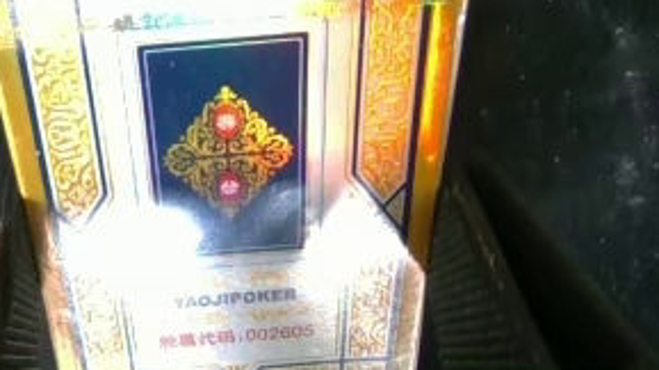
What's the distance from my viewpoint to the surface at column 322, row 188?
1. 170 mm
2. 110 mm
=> 2. 110 mm
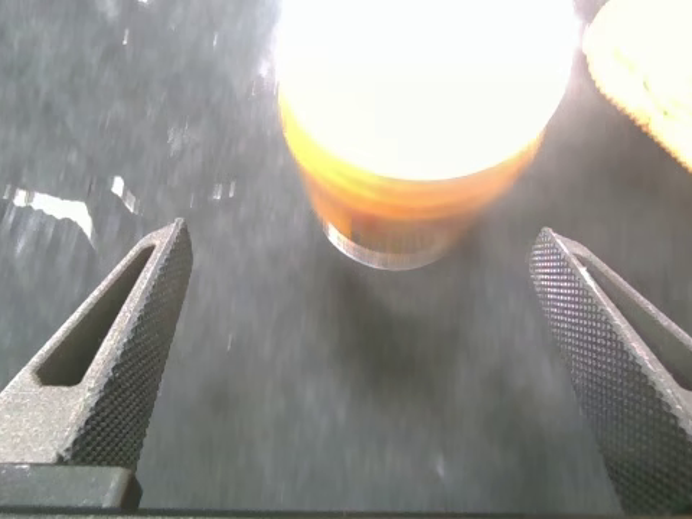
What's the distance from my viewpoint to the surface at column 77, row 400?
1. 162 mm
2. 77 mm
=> 2. 77 mm
